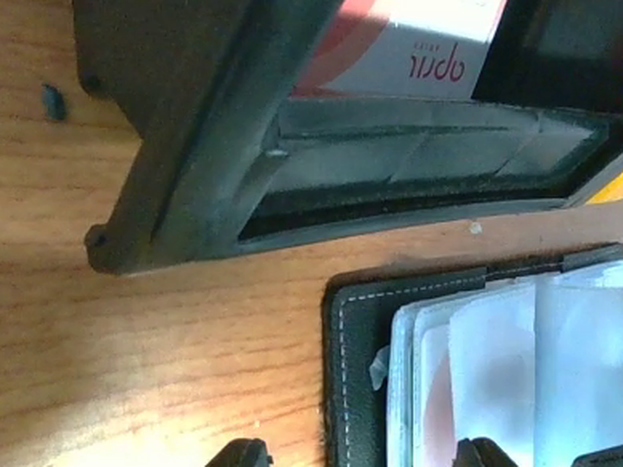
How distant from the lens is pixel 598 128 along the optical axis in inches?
4.98

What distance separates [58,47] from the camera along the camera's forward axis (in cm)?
10.0

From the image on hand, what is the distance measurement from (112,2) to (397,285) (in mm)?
91

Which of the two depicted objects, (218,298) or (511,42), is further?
(511,42)

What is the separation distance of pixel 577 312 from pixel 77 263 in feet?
0.464

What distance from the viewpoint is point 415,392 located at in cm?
14.4

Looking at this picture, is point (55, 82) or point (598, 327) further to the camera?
point (598, 327)

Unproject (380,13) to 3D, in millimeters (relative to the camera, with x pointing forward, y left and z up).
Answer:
(120, -13, 42)

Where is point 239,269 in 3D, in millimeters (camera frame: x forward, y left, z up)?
(125, 14, -7)

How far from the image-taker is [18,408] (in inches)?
3.90

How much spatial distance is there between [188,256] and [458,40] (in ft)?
0.289

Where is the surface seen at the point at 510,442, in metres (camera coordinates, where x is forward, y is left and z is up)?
(0.175, -0.057, -0.060)

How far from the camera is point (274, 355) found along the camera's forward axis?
0.131 metres

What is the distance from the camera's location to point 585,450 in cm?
18.1

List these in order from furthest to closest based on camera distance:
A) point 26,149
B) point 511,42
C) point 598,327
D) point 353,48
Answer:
point 598,327, point 511,42, point 353,48, point 26,149

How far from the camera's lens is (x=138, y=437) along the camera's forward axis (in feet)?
0.368

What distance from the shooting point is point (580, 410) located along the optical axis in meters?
0.182

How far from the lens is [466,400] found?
0.160m

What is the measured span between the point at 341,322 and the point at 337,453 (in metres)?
0.030

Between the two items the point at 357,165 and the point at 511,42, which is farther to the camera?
the point at 511,42

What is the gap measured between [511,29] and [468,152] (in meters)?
0.063

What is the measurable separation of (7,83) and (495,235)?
0.135 m

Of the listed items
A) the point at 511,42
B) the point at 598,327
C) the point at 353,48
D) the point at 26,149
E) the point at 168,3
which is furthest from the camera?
the point at 598,327
